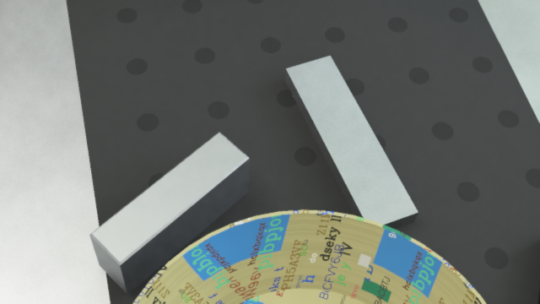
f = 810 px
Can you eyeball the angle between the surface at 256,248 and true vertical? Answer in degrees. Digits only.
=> 27
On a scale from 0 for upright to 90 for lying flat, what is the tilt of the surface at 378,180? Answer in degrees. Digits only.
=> 90
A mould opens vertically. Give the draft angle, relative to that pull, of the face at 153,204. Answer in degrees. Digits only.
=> 90
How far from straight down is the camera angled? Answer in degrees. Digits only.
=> 33
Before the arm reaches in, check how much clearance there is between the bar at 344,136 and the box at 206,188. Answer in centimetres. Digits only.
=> 4.0
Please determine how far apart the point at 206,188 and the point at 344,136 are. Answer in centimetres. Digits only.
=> 7.7
